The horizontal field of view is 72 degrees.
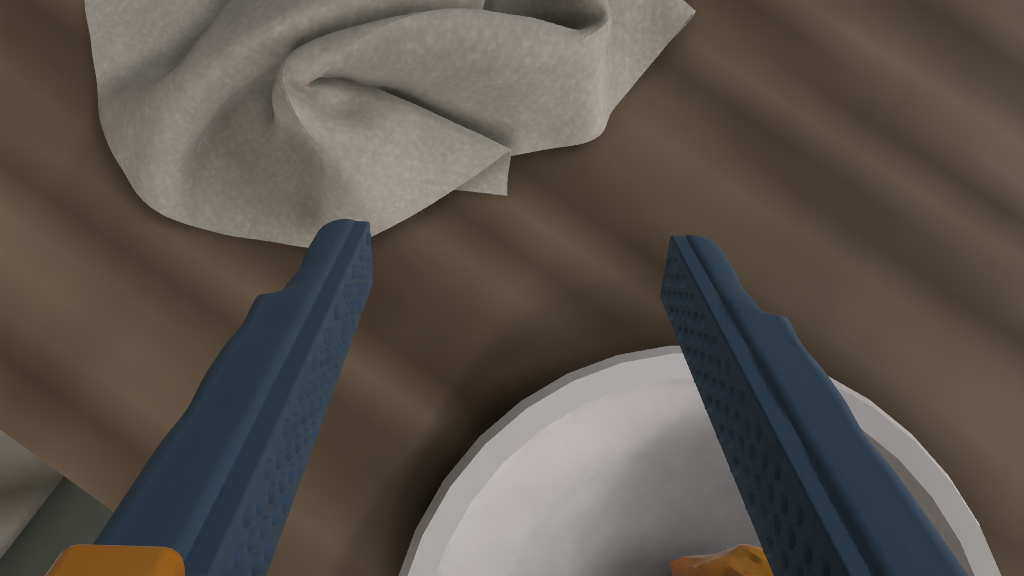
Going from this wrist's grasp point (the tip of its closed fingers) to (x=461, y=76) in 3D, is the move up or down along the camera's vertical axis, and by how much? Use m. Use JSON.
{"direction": "up", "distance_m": 0.071}

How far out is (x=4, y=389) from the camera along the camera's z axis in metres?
0.271

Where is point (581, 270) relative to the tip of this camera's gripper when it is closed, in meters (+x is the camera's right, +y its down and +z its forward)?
(0.027, 0.000, 0.118)

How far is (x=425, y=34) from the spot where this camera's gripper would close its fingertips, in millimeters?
115

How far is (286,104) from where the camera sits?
26.7cm

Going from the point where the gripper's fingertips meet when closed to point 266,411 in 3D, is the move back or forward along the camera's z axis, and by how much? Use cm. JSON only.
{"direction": "back", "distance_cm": 6.9}

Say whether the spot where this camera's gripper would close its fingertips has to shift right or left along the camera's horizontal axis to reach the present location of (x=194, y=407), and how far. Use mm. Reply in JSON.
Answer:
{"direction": "left", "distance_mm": 46}

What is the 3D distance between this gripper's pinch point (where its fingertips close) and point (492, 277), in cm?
11.7

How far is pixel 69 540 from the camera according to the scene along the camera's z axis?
102.3cm

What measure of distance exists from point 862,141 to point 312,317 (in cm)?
26.3

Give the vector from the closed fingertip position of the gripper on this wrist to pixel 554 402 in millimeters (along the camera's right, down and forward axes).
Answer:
(13, 47, 81)

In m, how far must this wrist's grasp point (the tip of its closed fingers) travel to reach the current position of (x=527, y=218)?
0.122

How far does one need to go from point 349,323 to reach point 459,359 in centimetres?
14.1

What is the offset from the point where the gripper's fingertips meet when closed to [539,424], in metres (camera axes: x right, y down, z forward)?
(0.008, 0.055, 0.080)

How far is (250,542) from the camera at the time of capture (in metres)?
0.086

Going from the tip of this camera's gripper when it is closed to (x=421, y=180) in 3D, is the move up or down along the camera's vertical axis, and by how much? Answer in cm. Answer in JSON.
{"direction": "up", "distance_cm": 3.5}

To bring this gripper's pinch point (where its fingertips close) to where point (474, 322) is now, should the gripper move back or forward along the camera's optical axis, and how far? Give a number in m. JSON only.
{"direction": "forward", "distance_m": 0.114}

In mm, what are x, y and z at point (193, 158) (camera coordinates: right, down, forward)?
(-126, -51, 278)

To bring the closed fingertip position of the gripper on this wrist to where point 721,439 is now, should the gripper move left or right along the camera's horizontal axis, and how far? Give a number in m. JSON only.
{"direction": "right", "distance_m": 0.035}

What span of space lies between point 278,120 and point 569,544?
20.3 cm
